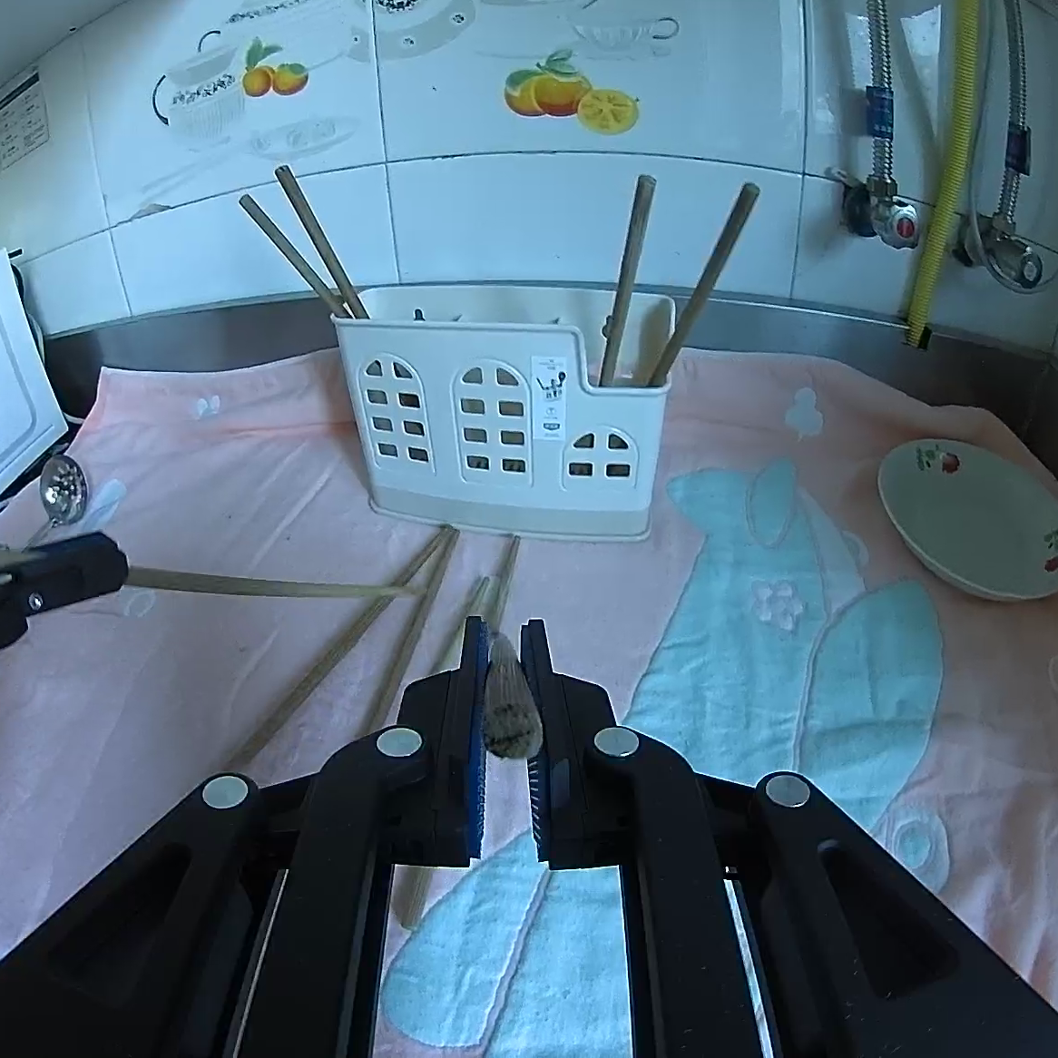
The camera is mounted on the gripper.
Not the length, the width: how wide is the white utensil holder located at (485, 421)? 18.5 cm
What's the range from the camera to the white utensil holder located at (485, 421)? 31.5 cm
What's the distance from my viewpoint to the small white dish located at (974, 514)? 32.0 cm
